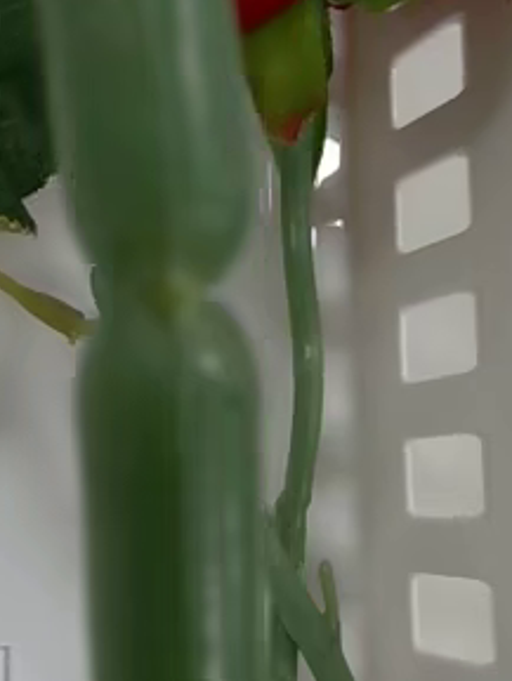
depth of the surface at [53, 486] 15.7 centimeters
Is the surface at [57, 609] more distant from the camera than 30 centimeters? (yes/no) No
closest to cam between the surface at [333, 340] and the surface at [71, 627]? The surface at [71, 627]
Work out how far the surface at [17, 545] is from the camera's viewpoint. 15.1 centimeters
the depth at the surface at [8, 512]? 15.1 centimeters
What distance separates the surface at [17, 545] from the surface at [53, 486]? 1.2 centimeters
